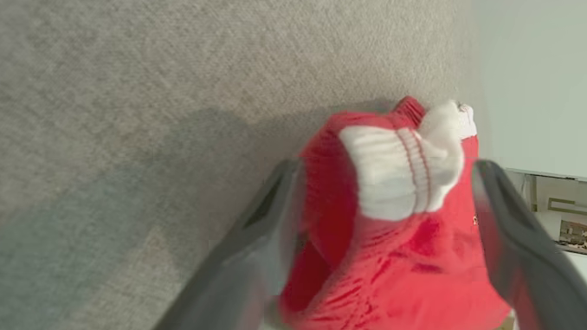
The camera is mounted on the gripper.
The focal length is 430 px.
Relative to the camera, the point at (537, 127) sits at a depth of 40.1 inches.
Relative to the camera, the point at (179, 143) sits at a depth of 5.3 inches.
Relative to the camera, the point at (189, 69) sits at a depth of 5.2 inches.
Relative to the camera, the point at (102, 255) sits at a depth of 4.9 inches.
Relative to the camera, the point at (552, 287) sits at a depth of 2.5 inches.
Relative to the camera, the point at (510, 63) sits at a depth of 34.3 inches.
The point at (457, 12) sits 13.2 inches from the camera.
